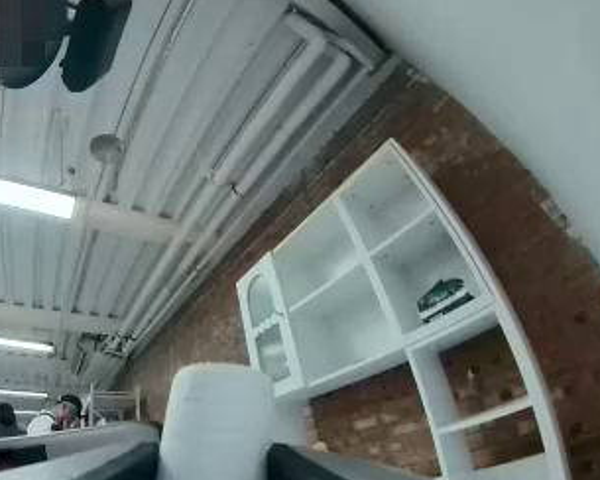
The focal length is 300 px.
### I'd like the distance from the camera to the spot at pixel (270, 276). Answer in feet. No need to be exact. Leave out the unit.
5

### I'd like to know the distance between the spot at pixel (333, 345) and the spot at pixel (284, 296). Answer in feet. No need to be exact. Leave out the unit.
1

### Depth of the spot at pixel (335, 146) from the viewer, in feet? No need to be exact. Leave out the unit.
6

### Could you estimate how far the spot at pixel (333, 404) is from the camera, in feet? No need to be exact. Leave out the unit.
4

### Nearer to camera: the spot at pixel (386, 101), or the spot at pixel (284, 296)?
spot at pixel (284, 296)

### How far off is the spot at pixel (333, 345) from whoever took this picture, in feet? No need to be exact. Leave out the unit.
4

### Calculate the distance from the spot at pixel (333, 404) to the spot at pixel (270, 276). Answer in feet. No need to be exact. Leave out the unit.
2

